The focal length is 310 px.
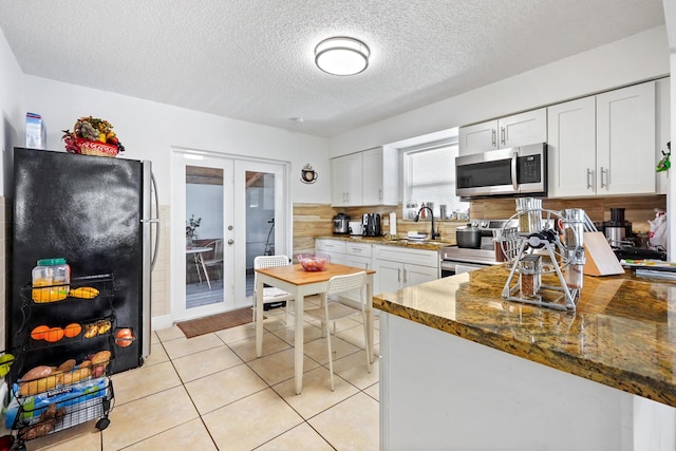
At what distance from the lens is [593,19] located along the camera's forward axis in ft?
6.50

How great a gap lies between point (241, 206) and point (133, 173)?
1.67 m

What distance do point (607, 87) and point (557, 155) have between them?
55 cm

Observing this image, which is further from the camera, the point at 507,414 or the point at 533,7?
the point at 533,7

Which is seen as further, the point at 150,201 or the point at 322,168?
the point at 322,168

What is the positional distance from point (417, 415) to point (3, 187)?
9.44 feet

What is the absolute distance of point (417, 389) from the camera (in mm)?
937

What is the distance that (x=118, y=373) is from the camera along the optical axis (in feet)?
7.73

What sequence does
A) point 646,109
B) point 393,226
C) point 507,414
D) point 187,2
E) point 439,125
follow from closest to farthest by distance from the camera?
point 507,414 → point 187,2 → point 646,109 → point 439,125 → point 393,226

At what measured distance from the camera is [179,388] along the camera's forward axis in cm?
217

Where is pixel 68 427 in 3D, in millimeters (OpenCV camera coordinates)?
(-1496, 1119, 1730)

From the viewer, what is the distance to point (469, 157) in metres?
3.00

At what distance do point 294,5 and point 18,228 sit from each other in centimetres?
223

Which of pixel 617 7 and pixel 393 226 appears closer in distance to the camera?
pixel 617 7

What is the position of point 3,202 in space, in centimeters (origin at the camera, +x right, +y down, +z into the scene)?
(-220, -15, 205)

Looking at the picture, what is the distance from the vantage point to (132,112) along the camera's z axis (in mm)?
3182

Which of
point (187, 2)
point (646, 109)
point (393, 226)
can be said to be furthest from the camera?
point (393, 226)

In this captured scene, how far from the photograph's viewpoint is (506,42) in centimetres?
222

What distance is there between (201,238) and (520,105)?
3597mm

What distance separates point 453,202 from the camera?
12.3 feet

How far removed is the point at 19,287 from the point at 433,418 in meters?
2.56

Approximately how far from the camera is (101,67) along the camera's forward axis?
8.38 ft

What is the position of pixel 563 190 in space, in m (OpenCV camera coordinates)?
(1.83, -0.28, 2.53)
